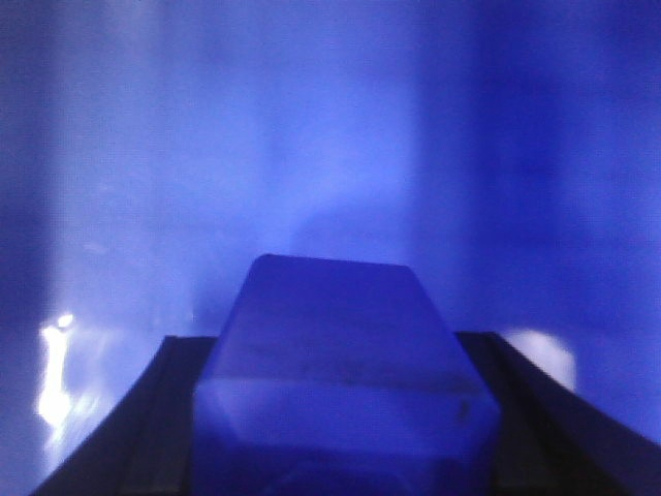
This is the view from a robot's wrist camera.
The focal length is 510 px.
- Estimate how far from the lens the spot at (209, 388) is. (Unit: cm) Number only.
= 6.8
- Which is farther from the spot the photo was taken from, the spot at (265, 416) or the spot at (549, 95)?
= spot at (549, 95)
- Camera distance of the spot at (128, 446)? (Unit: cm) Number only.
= 7.6
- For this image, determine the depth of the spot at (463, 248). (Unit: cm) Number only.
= 19.9
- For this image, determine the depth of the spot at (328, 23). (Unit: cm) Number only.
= 19.6
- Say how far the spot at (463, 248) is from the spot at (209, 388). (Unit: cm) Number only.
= 14.8
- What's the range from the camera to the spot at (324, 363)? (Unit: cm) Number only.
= 7.5
